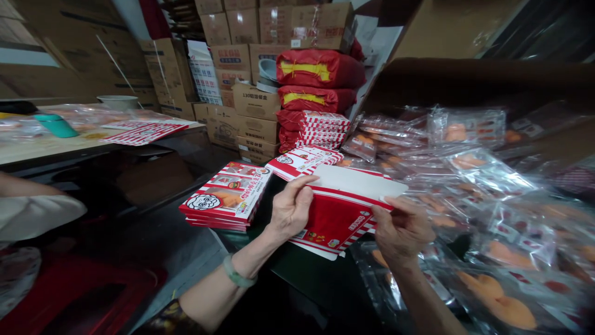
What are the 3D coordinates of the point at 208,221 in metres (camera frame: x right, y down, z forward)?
(-0.175, 0.148, 0.299)

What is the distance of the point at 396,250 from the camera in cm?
18.3

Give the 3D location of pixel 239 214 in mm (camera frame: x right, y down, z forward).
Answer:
(-99, 118, 271)

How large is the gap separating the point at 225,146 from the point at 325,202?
192.9cm

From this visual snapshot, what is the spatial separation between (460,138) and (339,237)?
24.10 inches

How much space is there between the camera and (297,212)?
192 millimetres

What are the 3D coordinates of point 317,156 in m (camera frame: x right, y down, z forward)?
(0.088, -0.052, 0.520)

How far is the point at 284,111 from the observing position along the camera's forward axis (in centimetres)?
118.2

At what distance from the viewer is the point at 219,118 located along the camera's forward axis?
66.14 inches

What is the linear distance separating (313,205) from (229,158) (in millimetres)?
1990

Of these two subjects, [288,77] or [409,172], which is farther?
[288,77]

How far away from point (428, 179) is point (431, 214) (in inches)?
5.37

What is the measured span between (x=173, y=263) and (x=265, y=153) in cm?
125.7

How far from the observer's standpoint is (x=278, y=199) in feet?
0.64

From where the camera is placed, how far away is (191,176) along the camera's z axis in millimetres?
1277

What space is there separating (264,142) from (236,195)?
1282 mm

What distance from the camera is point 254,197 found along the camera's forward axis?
0.32 m

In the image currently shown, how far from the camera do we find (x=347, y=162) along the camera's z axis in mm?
595

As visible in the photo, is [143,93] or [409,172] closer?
[409,172]

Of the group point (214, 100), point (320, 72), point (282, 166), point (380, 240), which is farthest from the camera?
point (214, 100)

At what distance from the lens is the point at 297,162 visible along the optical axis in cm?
47.8

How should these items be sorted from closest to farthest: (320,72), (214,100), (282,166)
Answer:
(282,166) → (320,72) → (214,100)
